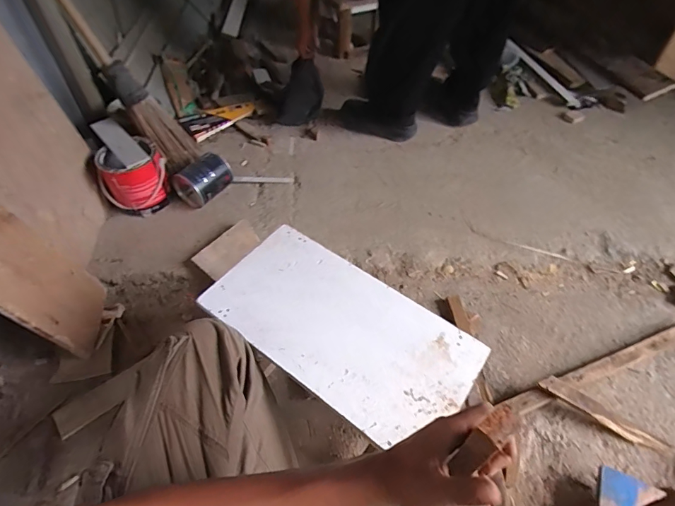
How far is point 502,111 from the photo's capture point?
144.9 cm

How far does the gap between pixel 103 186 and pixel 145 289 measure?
0.31 m

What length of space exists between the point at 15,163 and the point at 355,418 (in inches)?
34.77

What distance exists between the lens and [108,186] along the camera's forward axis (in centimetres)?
105.9

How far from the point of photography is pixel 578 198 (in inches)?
45.80

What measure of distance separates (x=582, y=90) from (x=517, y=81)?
0.747 feet

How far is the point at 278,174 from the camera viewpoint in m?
1.26

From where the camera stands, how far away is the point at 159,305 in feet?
3.18

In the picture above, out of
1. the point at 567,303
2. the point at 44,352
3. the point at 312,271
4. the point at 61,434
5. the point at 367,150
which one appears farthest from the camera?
the point at 367,150

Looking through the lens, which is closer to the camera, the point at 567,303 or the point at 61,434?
the point at 61,434

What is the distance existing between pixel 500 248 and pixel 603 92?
0.91 meters

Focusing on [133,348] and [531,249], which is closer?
[133,348]

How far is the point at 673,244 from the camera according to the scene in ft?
3.48

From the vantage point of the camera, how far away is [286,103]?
4.386 feet

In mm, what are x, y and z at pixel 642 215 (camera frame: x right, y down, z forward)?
(848, -103, 1126)

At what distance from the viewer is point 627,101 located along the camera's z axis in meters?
1.48

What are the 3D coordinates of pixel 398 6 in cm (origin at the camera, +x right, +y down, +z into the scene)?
(15.5, -62.8, 103.4)

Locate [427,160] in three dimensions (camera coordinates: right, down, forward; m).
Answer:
(0.283, -0.290, 1.266)

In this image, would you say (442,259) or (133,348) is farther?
(442,259)

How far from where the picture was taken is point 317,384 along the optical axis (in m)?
0.58

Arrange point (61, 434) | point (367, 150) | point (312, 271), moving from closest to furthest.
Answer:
point (312, 271), point (61, 434), point (367, 150)

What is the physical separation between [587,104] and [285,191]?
1139mm

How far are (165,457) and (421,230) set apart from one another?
803 millimetres
